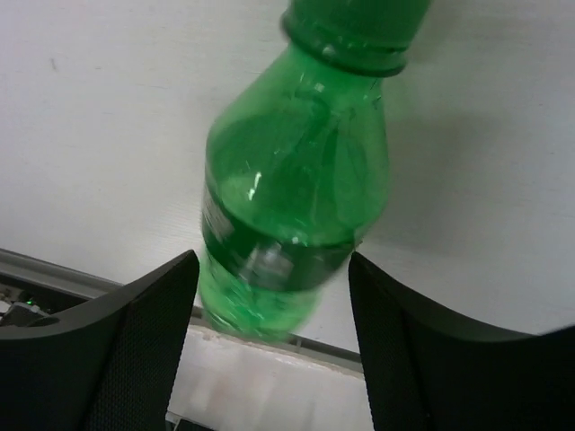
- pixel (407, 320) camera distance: 82 millimeters
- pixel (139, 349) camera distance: 91 millimeters
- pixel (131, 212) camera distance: 228 millimeters
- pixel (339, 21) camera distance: 77 millimeters
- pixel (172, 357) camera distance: 116 millimeters
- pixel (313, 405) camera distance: 371 millimeters
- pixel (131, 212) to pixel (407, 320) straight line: 198 millimeters
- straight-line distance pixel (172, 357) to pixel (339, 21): 110 millimeters
